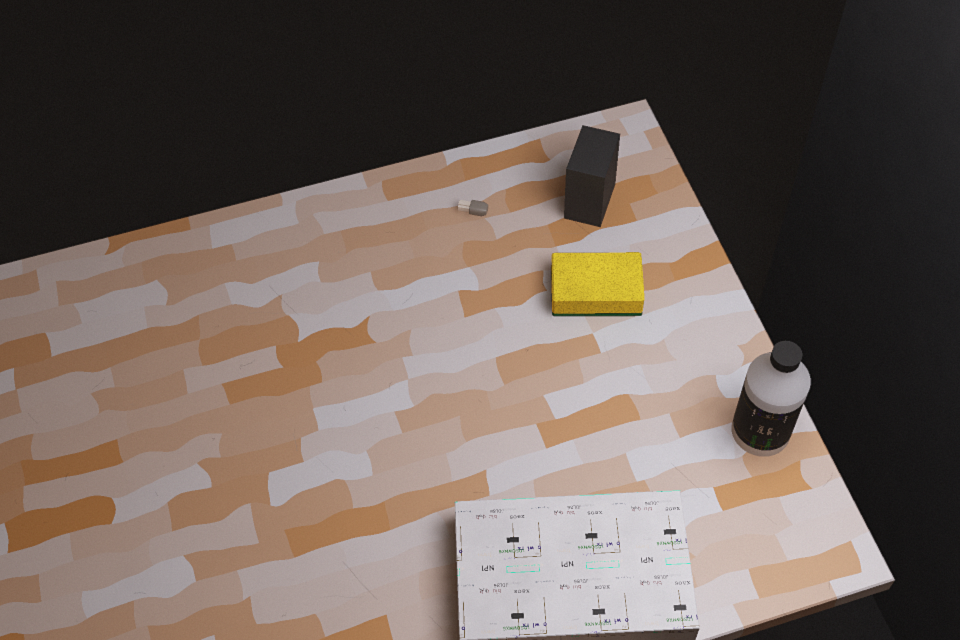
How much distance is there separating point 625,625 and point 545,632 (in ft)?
0.26

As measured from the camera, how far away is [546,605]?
1254 millimetres

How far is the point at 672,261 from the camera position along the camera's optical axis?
1527 mm

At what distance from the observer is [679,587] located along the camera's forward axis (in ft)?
4.13

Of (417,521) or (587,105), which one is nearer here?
(417,521)

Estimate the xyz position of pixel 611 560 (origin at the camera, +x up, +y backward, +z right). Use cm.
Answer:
(-24.5, -127.8, 13.4)

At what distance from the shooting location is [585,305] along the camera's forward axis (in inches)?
57.74

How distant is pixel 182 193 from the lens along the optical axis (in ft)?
8.60

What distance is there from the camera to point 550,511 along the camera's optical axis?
1.31 metres

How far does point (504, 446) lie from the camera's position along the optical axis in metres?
1.40

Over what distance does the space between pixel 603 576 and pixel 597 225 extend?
1.555 ft

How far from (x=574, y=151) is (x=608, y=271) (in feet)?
0.49

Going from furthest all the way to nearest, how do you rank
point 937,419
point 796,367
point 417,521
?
point 937,419
point 417,521
point 796,367

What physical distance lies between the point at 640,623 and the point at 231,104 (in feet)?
6.03

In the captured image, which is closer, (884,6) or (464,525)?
(464,525)

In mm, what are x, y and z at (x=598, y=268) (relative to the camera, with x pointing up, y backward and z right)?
(61, -1481, 140)

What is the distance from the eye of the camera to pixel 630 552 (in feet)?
4.21
